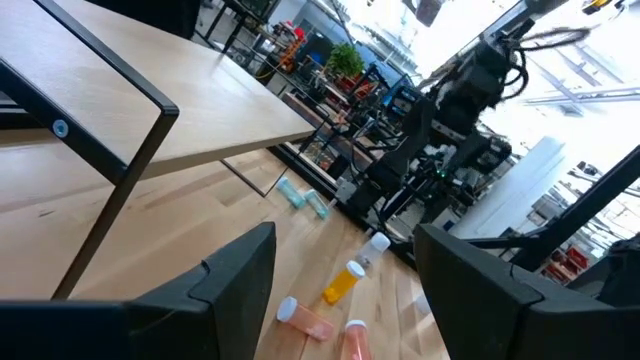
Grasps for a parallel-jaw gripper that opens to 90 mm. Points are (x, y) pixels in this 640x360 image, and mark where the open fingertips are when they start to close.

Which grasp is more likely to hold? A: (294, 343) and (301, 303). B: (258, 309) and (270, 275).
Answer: A

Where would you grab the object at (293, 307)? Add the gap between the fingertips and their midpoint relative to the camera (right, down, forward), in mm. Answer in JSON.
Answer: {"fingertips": [[296, 346], [301, 300]], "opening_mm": 67, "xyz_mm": [-25, 150, 351]}

